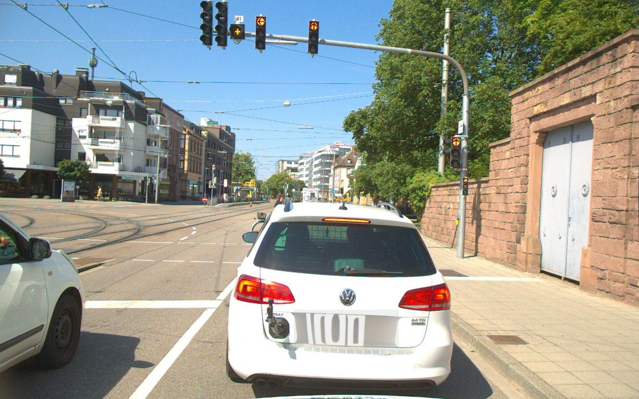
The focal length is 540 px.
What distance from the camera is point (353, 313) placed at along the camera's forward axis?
139 inches

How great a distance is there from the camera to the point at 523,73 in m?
23.7

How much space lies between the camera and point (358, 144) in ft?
95.6

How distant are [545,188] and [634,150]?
3592 mm

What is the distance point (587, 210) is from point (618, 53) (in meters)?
2.75

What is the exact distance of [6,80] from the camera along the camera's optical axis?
66.4 m

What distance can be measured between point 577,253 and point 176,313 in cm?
742

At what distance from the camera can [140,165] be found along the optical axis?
7309 cm

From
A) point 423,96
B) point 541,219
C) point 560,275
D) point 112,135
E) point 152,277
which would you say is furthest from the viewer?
point 112,135

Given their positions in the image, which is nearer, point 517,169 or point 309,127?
point 517,169

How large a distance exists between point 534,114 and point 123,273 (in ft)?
29.3

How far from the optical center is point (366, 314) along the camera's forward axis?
11.7 feet

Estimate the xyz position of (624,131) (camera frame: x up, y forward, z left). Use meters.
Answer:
(0.93, 8.16, -4.56)

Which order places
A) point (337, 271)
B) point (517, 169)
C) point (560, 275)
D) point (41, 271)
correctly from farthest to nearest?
point (517, 169), point (560, 275), point (41, 271), point (337, 271)

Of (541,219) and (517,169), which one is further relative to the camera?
(517,169)

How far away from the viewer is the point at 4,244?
4.12m

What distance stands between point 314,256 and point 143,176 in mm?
71280

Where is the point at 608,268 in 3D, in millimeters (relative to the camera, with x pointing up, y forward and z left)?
(-1075, 8427, -4455)

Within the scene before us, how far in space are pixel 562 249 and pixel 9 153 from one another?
67829 mm

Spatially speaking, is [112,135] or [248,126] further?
[112,135]

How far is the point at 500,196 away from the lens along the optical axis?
1350cm

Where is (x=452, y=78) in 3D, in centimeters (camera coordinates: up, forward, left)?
(608, 2915, -695)

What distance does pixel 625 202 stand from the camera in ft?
26.5
